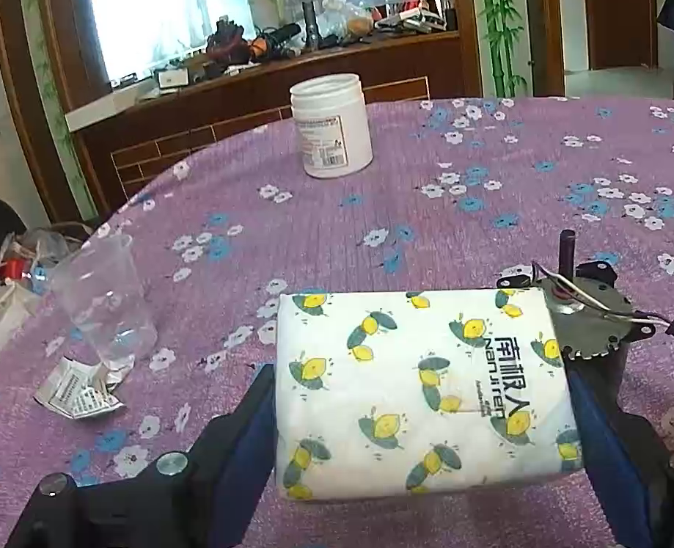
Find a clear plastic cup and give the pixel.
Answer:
(100, 300)

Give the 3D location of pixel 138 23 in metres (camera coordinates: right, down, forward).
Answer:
(-0.725, -0.820, 1.267)

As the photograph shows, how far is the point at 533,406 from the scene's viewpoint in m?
0.10

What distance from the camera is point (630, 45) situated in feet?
12.12

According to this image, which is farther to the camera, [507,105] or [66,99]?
[66,99]

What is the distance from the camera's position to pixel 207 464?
82 mm

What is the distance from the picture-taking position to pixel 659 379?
18.6cm

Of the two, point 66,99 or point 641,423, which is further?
point 66,99

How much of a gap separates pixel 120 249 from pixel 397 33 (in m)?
1.05

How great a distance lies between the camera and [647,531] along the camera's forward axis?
0.179ft

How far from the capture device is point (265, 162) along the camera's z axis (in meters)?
0.59

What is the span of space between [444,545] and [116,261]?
27.5 centimetres

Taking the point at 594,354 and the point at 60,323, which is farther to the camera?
the point at 60,323

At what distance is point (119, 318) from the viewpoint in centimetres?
30.8

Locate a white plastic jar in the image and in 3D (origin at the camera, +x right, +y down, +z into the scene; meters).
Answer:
[331,128], at (-0.009, -0.162, 0.487)

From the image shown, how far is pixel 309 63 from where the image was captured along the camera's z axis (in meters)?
1.09

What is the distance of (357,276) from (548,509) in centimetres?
22.0

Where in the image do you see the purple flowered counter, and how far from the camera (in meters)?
(504, 197), 0.393 meters

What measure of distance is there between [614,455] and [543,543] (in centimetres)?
10.3

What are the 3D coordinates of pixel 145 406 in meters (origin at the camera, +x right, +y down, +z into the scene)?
(-0.129, 0.087, 0.271)
